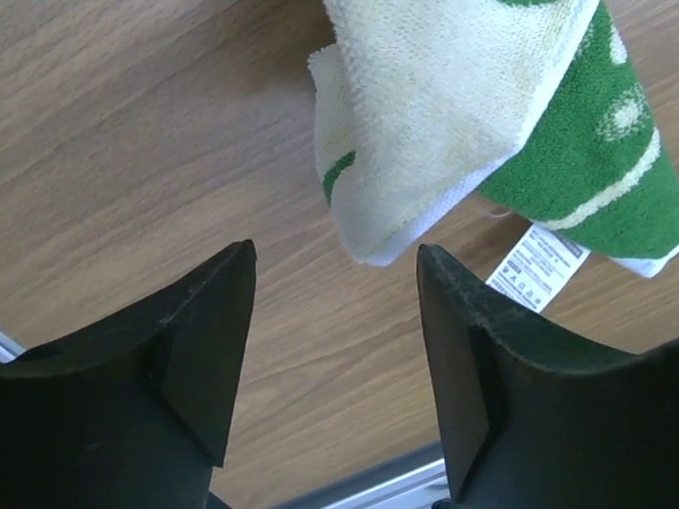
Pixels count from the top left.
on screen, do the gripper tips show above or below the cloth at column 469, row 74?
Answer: Below.
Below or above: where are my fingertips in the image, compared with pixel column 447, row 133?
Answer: Below.
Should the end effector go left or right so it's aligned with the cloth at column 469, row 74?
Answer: Right.
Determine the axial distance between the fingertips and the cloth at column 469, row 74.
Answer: 2.3 cm.
